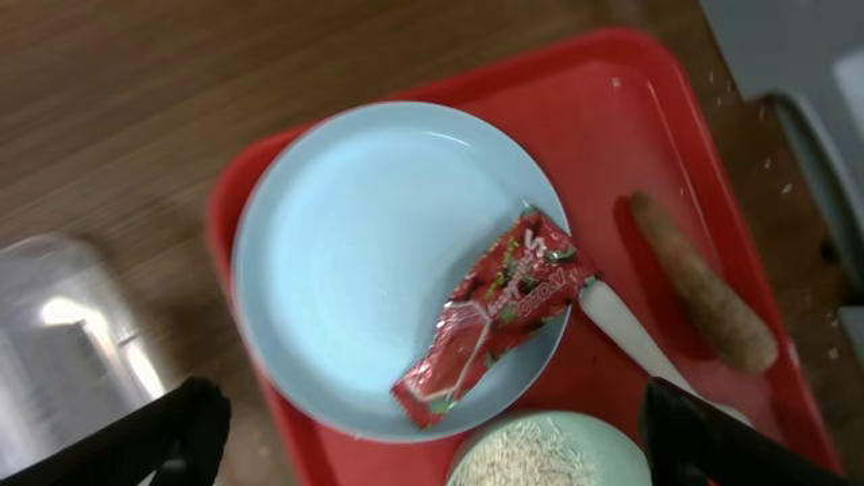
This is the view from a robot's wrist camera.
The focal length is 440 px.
Q1. In screen terms, is the plate at (353, 231) up or down from the red tray at (609, 135)?
A1. Down.

Q2. If we drive the gripper forward 90 millimetres, do the fingertips go past the point where they'd be even with the plate at (353, 231)?
A2. No.

Q3. Would you say the plate at (353, 231) is to the right of my fingertips?
A3. No.

